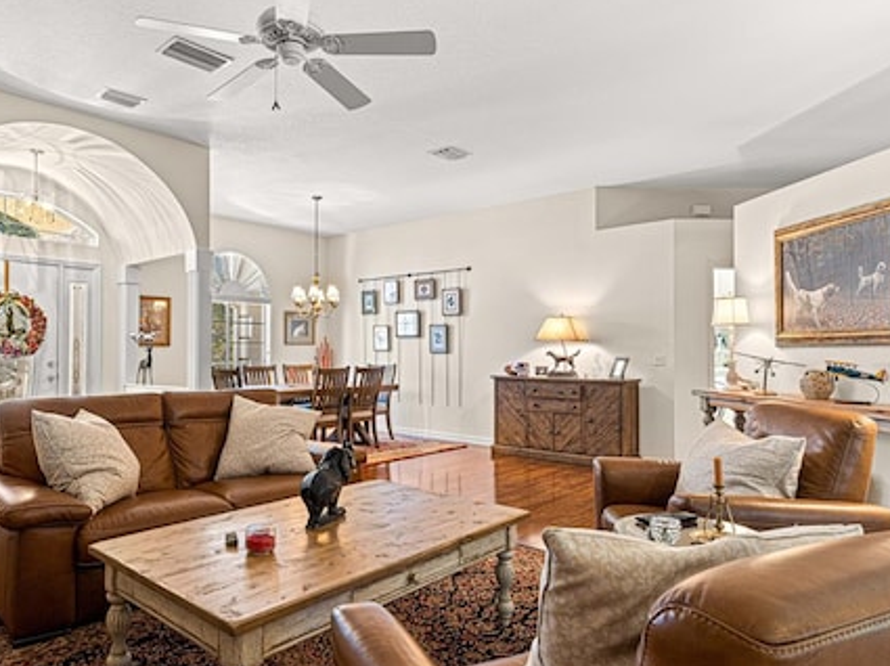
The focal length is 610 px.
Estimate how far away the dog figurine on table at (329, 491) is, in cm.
238.9
